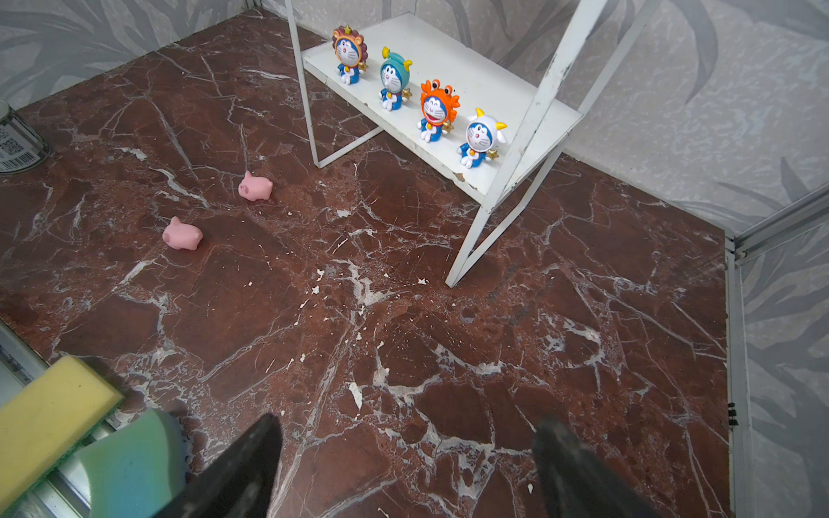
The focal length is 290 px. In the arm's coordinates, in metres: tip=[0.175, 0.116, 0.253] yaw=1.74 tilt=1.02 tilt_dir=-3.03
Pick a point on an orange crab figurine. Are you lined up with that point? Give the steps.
Orange crab figurine: at (435, 110)
Going straight down, the gripper lands at: (379, 446)
Gap right in the image ≈ 0.037 m
Gap up in the image ≈ 0.245 m
Image right, in the arm's axes = (cos(yaw), sin(yaw)) = (cos(1.74), sin(1.74)) = (-0.168, 0.986)
Image up, in the arm's axes = (-sin(yaw), cos(yaw)) = (-0.986, -0.168)
Move = gap right × image right + gap up × image up = 0.037 × (-0.168, 0.986) + 0.245 × (-0.986, -0.168) = (-0.248, -0.005) m
New position = tip + move = (0.175, 0.116) + (-0.248, -0.005) = (-0.073, 0.111) m
Length of the move = √((-0.248)² + (-0.005)²) = 0.248 m
Lined up (within 0.02 m)? 0.248 ≥ 0.02, so no
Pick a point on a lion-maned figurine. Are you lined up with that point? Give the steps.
Lion-maned figurine: at (348, 54)
Going straight down, the gripper lands at: (379, 446)
Gap right in the image ≈ -0.050 m
Gap up in the image ≈ 0.327 m
Image right, in the arm's axes = (cos(yaw), sin(yaw)) = (cos(1.74), sin(1.74)) = (-0.168, 0.986)
Image up, in the arm's axes = (-sin(yaw), cos(yaw)) = (-0.986, -0.168)
Move = gap right × image right + gap up × image up = -0.050 × (-0.168, 0.986) + 0.327 × (-0.986, -0.168) = (-0.314, -0.104) m
New position = tip + move = (0.175, 0.116) + (-0.314, -0.104) = (-0.139, 0.012) m
Length of the move = √((-0.314)² + (-0.104)²) = 0.331 m
Lined up (within 0.02 m)? 0.331 ≥ 0.02, so no
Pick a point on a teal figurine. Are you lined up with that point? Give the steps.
Teal figurine: at (394, 78)
Going straight down, the gripper lands at: (379, 446)
Gap right in the image ≈ -0.001 m
Gap up in the image ≈ 0.288 m
Image right, in the arm's axes = (cos(yaw), sin(yaw)) = (cos(1.74), sin(1.74)) = (-0.168, 0.986)
Image up, in the arm's axes = (-sin(yaw), cos(yaw)) = (-0.986, -0.168)
Move = gap right × image right + gap up × image up = -0.001 × (-0.168, 0.986) + 0.288 × (-0.986, -0.168) = (-0.284, -0.049) m
New position = tip + move = (0.175, 0.116) + (-0.284, -0.049) = (-0.109, 0.067) m
Length of the move = √((-0.284)² + (-0.049)²) = 0.288 m
Lined up (within 0.02 m)? 0.288 ≥ 0.02, so no
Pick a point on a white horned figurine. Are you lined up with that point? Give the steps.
White horned figurine: at (479, 136)
Going straight down, the gripper lands at: (379, 446)
Gap right in the image ≈ 0.075 m
Gap up in the image ≈ 0.214 m
Image right, in the arm's axes = (cos(yaw), sin(yaw)) = (cos(1.74), sin(1.74)) = (-0.168, 0.986)
Image up, in the arm's axes = (-sin(yaw), cos(yaw)) = (-0.986, -0.168)
Move = gap right × image right + gap up × image up = 0.075 × (-0.168, 0.986) + 0.214 × (-0.986, -0.168) = (-0.224, 0.038) m
New position = tip + move = (0.175, 0.116) + (-0.224, 0.038) = (-0.049, 0.154) m
Length of the move = √((-0.224)² + 0.038²) = 0.227 m
Lined up (within 0.02 m)? 0.227 ≥ 0.02, so no
